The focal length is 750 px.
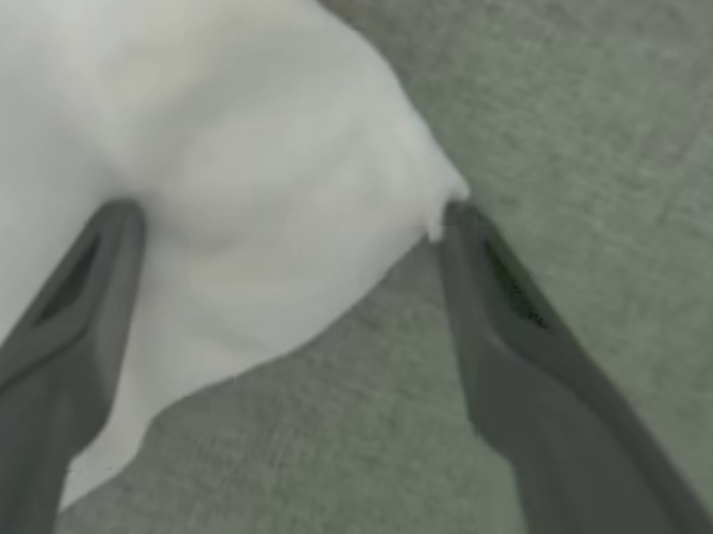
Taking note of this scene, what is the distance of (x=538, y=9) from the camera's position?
94 millimetres

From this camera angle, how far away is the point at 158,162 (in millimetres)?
92

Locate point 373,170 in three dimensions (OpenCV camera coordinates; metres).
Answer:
(0.002, -0.013, 0.096)

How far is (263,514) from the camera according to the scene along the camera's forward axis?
4.59 inches

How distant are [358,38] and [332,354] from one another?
1.74 inches

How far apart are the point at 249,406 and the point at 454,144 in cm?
4.7

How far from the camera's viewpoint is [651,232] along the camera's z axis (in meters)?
0.109

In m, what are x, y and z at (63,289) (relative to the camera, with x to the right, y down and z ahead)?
(-0.034, 0.003, 0.084)

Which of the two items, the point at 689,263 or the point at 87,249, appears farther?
the point at 689,263

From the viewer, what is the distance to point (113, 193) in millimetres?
94

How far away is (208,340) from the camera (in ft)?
0.342

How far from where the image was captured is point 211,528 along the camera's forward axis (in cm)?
11.6

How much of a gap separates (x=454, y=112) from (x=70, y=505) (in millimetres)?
79

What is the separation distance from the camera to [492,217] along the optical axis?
104 mm

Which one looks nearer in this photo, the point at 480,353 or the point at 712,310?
the point at 480,353

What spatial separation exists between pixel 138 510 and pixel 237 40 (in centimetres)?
7.1

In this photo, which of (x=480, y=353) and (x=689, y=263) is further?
(x=689, y=263)

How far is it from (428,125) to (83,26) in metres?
0.045

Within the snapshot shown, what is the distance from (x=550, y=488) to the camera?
75 mm

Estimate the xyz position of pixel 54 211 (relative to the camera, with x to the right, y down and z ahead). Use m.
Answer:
(-0.039, -0.007, 0.093)

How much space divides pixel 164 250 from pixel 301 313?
21mm
